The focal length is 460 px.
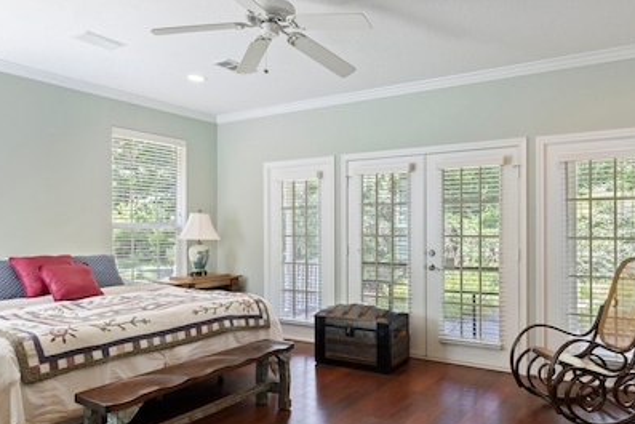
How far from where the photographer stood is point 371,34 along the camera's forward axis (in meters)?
3.40

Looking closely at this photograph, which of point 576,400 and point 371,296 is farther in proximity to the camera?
point 371,296

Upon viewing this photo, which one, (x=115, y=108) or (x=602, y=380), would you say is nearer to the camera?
(x=602, y=380)

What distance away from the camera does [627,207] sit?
11.0ft

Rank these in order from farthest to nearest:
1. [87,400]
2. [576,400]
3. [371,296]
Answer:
[371,296], [576,400], [87,400]

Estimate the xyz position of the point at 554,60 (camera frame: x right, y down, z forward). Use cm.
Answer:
(198, -126, 370)

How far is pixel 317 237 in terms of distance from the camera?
16.9ft

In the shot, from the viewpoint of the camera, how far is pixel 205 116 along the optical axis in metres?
6.03

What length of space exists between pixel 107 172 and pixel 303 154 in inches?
78.7

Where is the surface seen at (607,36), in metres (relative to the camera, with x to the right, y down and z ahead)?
(2.12, -1.29, 3.22)

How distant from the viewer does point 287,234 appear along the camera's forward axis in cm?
544

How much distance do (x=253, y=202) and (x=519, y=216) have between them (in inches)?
125

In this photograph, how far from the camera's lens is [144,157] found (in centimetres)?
544

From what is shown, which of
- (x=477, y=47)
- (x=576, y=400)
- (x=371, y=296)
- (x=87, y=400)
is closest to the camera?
(x=87, y=400)

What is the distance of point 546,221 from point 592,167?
563mm

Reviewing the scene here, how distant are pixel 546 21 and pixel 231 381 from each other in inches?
142

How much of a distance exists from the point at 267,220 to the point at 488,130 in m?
2.74

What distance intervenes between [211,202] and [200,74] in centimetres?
197

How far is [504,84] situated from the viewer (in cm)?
402

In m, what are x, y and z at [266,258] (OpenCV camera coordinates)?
(-0.58, 0.56, 5.60)

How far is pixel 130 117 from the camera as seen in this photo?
5284 mm

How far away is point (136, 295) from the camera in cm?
404

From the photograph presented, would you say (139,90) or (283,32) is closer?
(283,32)
